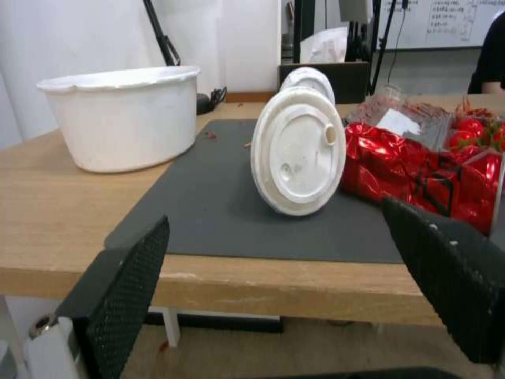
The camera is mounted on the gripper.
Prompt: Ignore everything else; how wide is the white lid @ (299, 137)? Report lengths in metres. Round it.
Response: roughly 0.09m

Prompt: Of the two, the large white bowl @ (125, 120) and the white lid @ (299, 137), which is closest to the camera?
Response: the white lid

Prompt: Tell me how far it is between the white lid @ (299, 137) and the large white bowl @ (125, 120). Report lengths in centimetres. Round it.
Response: roughly 23cm

